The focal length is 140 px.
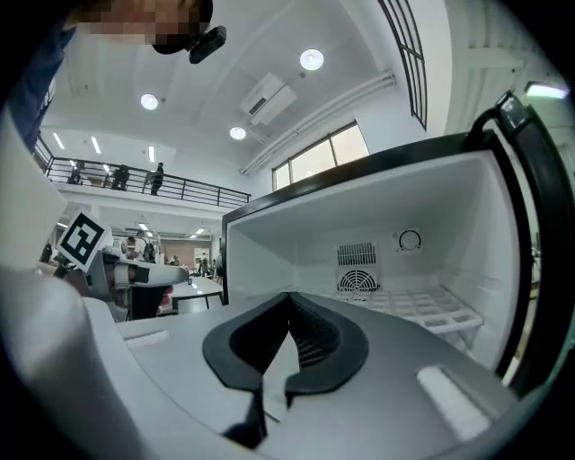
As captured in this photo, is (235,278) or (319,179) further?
(235,278)

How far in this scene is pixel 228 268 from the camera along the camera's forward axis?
0.235 metres

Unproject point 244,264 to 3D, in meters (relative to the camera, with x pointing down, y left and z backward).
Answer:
(0.072, 0.091, -0.261)

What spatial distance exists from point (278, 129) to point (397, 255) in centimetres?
509.9

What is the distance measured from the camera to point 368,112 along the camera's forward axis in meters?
2.394

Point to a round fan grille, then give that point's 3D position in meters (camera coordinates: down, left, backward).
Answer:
(358, 283), at (0.120, -0.151, -0.268)

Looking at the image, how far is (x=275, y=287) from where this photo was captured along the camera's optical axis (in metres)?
0.316

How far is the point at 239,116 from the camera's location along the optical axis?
10.624 feet

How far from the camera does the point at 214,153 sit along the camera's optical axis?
4.145 metres

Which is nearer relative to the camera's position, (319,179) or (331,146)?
(319,179)

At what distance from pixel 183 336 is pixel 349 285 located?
311 mm

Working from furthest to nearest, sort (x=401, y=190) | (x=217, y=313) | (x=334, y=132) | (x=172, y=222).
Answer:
(x=172, y=222)
(x=334, y=132)
(x=401, y=190)
(x=217, y=313)

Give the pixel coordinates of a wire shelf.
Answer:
[422,310]

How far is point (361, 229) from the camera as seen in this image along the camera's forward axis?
0.932 feet

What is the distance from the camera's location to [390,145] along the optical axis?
2.143 metres

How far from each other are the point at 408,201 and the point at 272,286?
308 mm

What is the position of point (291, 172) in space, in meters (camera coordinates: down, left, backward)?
(-1.928, -0.049, -4.494)

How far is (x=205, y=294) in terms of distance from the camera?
1254 millimetres

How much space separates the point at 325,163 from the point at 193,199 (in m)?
4.178
